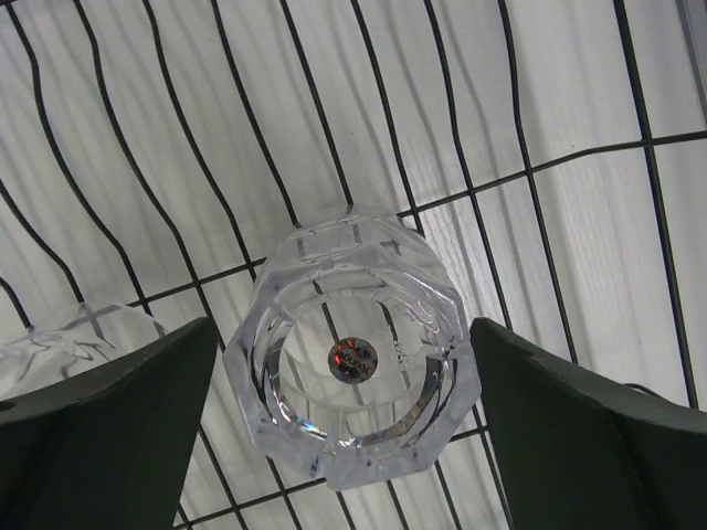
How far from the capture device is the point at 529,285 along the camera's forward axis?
0.220 metres

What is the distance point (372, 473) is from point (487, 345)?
0.162ft

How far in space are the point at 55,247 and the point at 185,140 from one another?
3.33 inches

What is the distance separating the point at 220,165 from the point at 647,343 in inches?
9.37

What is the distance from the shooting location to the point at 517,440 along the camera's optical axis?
10.6 cm

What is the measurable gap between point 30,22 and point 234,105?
9.4cm

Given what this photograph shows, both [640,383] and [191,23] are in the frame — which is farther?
[640,383]

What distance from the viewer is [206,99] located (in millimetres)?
197

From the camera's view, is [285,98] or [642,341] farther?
[642,341]

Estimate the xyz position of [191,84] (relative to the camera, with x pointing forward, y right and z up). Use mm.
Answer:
(196, -74, 84)

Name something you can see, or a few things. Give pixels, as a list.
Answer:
- upturned clear cup [354, 366]

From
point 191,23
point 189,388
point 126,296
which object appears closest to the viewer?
point 189,388

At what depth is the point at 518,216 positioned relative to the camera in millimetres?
213

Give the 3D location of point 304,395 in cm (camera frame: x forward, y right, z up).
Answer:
(12.0, -1.4, -3.5)

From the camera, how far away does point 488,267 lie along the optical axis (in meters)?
0.218

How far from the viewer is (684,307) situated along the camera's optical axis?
0.224 metres

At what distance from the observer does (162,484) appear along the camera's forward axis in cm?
10.9

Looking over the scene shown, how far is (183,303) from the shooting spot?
0.216 meters
